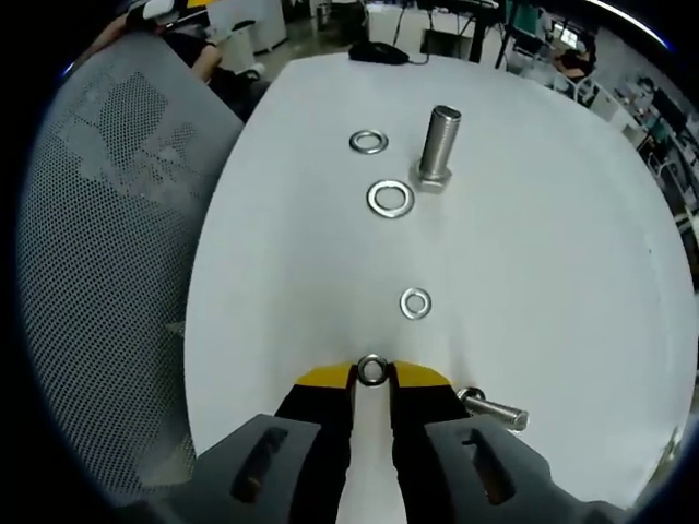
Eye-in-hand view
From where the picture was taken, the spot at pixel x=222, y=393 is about 11.7 centimetres away.
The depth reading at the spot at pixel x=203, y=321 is 13.7 centimetres.
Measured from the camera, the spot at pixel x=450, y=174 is 16.3 centimetres away.
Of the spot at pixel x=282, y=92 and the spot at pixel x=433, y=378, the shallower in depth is the spot at pixel x=433, y=378.
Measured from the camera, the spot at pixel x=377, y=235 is 15.8 centimetres away.
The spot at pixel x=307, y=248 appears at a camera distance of 15.6 centimetres.
